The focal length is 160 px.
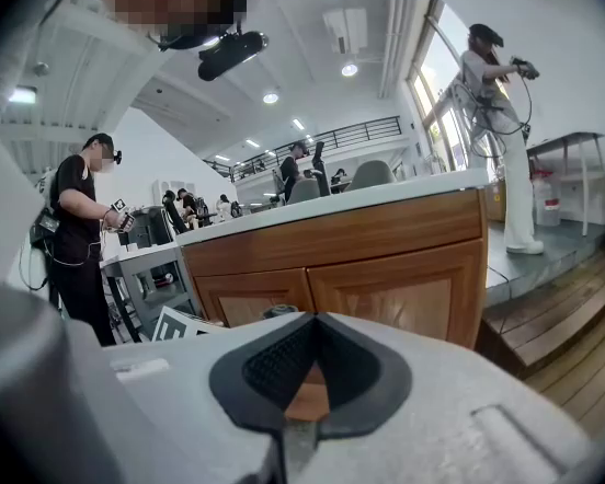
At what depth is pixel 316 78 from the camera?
3.89m

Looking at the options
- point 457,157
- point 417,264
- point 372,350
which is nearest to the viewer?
point 372,350

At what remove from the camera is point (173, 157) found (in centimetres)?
314.4

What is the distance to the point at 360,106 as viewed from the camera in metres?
4.57

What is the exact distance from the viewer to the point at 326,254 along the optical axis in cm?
24.6

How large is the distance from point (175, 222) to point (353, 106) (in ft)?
20.60

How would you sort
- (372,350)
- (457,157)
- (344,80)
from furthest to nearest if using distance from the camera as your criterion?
(344,80) → (457,157) → (372,350)

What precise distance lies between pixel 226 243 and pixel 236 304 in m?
0.14

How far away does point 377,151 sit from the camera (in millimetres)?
4997

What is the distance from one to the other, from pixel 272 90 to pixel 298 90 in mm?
871

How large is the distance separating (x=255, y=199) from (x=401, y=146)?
571.6 cm

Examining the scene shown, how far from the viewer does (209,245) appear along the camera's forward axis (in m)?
0.32

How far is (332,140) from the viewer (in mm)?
5334

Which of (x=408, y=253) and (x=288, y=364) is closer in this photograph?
(x=288, y=364)

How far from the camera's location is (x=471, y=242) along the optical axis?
171 mm

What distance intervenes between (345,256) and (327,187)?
38.1 centimetres

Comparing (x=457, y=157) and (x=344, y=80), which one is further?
(x=344, y=80)

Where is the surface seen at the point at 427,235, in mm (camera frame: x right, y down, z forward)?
(175, -6, 195)

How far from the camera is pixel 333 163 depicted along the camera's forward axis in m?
5.60

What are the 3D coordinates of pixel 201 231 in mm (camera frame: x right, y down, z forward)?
(-208, -19, 315)

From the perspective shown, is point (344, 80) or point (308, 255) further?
point (344, 80)

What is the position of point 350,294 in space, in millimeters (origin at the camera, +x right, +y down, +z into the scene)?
(74, 83, 249)

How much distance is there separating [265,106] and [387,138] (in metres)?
4.33
